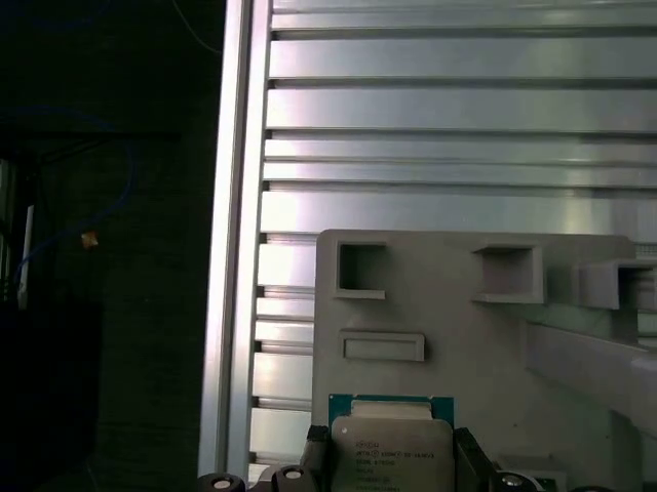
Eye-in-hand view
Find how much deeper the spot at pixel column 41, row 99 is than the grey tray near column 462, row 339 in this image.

957 mm

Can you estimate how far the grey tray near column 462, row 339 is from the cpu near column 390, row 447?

172 mm

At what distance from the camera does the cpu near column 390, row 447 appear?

120 mm

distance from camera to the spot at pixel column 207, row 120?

1179 mm

